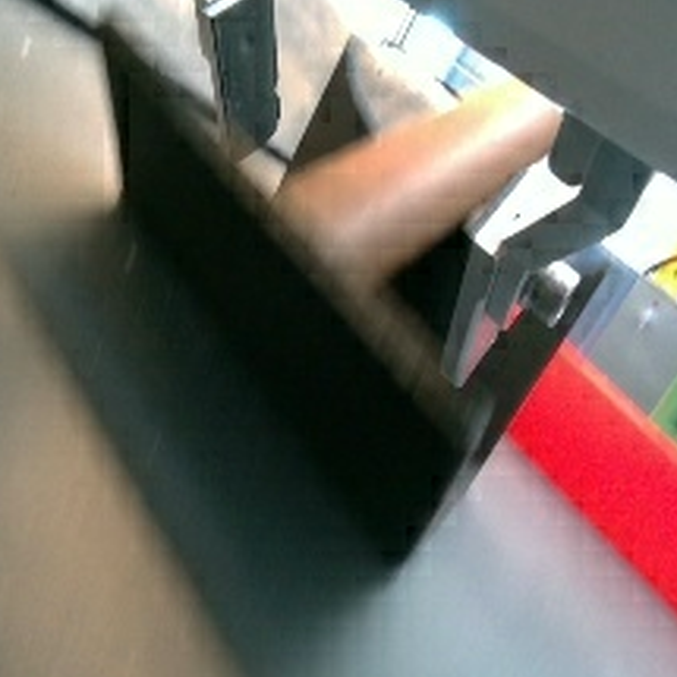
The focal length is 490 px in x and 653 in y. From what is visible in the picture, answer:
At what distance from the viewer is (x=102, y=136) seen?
18.3 cm

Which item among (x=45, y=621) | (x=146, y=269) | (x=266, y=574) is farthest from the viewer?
(x=146, y=269)

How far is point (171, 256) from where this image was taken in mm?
139

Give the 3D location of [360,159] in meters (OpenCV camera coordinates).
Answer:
(0.007, -0.040, 0.146)

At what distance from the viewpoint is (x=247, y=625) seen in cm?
7.4

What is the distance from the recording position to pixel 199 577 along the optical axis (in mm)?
74

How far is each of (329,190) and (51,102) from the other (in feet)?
0.373

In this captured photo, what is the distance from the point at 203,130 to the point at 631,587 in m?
0.248

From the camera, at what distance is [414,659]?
0.312 feet

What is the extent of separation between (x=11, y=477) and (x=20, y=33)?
20.4 centimetres

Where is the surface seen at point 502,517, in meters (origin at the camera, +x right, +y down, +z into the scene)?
(0.061, 0.050, 0.186)

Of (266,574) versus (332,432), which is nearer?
(266,574)

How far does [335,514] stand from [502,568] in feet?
0.229

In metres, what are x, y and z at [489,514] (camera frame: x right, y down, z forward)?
(0.054, 0.047, 0.179)

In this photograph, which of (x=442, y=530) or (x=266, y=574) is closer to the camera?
(x=266, y=574)

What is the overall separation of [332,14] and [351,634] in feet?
2.059

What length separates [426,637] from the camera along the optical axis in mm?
103

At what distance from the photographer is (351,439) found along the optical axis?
0.350 ft

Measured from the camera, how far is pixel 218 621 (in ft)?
0.235

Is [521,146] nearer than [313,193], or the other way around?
[313,193]

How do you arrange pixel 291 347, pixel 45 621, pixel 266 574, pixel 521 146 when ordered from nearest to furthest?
pixel 45 621 → pixel 266 574 → pixel 291 347 → pixel 521 146

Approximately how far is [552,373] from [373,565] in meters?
0.208

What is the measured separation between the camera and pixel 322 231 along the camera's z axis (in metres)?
0.125
